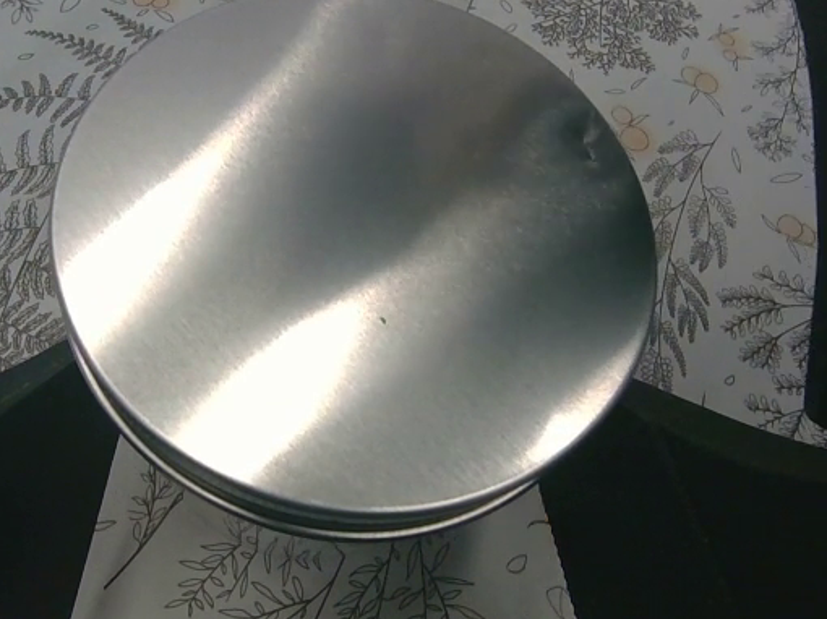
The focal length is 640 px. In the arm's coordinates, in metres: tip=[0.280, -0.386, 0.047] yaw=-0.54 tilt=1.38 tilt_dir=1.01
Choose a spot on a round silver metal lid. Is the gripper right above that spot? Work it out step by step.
Round silver metal lid: at (354, 240)
Where the gripper would land: (318, 335)
Offset right in the image ~ -0.002 m
Offset up in the image ~ -0.014 m (measured in the arm's xy plane; from this camera angle, the point appears above the landing spot)
Image right, in the arm's axes = (cos(yaw), sin(yaw)) = (cos(-0.54), sin(-0.54)) = (0.858, -0.514)
Image up, in the arm's axes = (-sin(yaw), cos(yaw)) = (0.514, 0.858)
Move = offset right * image right + offset up * image up = -0.002 * (0.858, -0.514) + (-0.014) * (0.514, 0.858) = (-0.009, -0.011) m
New position = tip + move = (0.280, -0.386) + (-0.009, -0.011) = (0.271, -0.397) m
Distance to move = sqrt((-0.009)**2 + (-0.011)**2) = 0.014 m
Lined up (within 0.02 m)? 0.014 < 0.02, so yes
